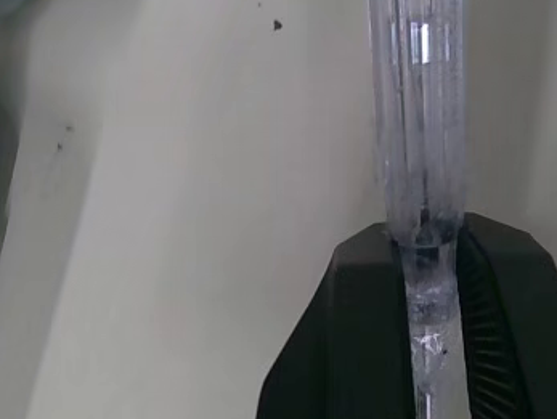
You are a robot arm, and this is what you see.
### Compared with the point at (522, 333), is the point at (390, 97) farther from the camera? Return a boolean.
True

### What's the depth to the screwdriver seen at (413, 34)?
79 mm

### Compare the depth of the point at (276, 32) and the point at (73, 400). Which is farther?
The point at (73, 400)

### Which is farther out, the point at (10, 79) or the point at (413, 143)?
The point at (10, 79)

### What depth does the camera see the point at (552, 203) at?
100 mm

